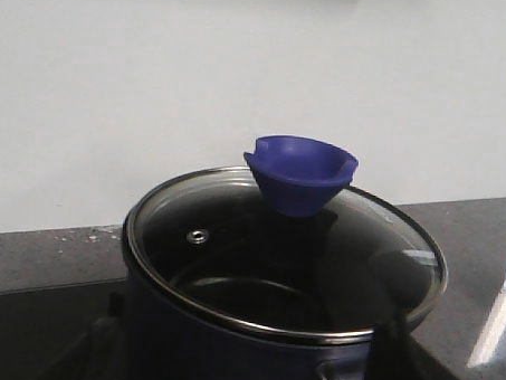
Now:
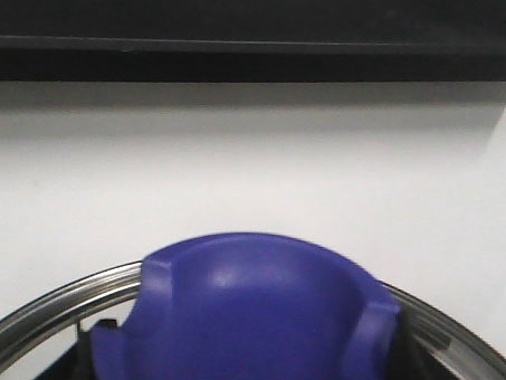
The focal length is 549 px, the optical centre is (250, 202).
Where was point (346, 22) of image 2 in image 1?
out of view
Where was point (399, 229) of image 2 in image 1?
[281, 62]
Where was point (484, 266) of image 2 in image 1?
[346, 104]
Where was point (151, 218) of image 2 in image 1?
[65, 19]
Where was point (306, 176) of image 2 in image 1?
[206, 0]
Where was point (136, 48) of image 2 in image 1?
out of view
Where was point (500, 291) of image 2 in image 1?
[358, 127]
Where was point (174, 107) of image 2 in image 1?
out of view
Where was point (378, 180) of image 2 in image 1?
[266, 14]
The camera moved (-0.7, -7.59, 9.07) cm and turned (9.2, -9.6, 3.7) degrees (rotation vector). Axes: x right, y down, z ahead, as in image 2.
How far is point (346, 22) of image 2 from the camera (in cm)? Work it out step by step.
Same point in image 1: out of view, so can't triangulate
Estimated depth ≈ 32.6 cm
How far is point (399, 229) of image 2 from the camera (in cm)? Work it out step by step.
Same point in image 1: (281, 62)
Lens distortion: small
Without the rotation = (281, 62) rotated by (-9.2, 9.6, -3.7) degrees = (367, 146)
Shift in y = 146 − 229 = -83 px
Pixels from centre = 146 − 202 = -56 px
Depth = (focal length × move down − pixels from centre × move ahead) ÷ shift = (549 × (-7.59) − (-56) × 9.07) ÷ (-83) = (-4166.91 − (-507.92)) ÷ (-83) = -3658.99 ÷ (-83) = 44.1 cm
